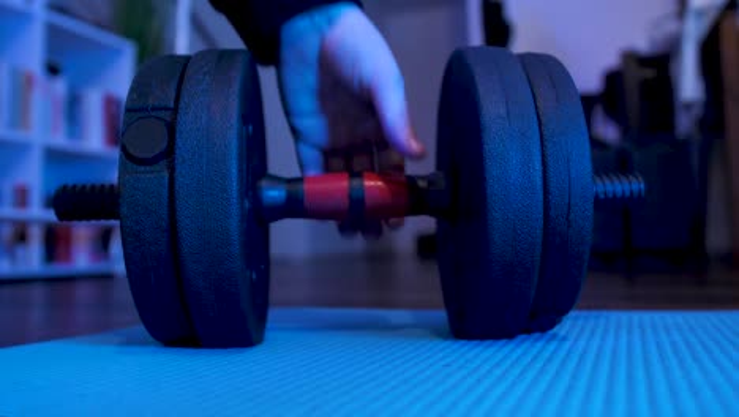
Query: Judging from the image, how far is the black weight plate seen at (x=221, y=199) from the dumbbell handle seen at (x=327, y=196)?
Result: Approximately 0.102 m.
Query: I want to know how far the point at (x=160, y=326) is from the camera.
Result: Approximately 0.647 m.
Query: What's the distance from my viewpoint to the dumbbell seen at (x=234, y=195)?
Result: Approximately 0.615 m.
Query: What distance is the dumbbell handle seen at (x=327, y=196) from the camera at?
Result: Approximately 0.693 m.
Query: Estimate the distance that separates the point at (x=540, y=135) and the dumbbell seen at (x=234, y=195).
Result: Approximately 0.197 m.
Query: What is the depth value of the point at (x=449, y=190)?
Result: Approximately 0.684 m.
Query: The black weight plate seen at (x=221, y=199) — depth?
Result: Approximately 0.612 m.
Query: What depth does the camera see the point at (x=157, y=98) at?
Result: Approximately 0.637 m.
